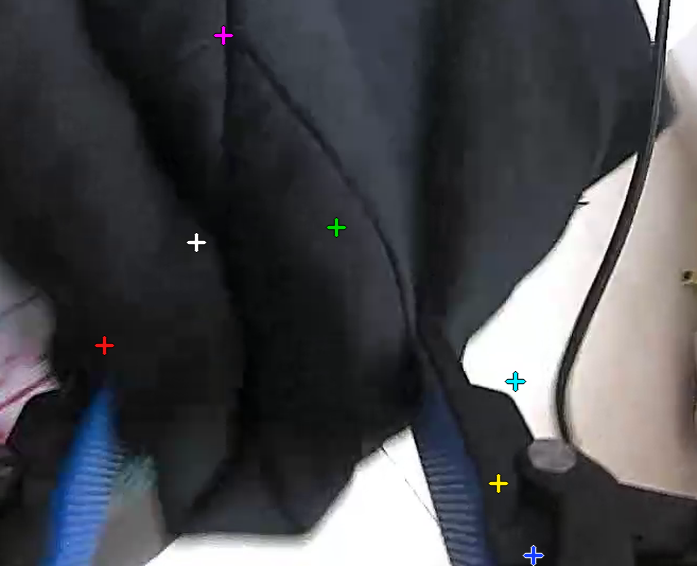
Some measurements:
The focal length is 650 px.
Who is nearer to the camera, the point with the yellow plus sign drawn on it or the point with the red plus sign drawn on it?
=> The point with the yellow plus sign drawn on it
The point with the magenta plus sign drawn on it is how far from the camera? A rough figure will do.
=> 4 in
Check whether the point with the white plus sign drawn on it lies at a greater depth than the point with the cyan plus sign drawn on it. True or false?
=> False
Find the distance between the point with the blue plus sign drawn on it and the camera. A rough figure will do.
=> 3 in
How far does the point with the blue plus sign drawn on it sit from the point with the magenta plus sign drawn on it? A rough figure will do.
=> 4 in
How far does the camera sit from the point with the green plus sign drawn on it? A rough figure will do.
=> 5 in
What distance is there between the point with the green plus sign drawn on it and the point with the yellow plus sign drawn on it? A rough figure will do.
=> 2 in
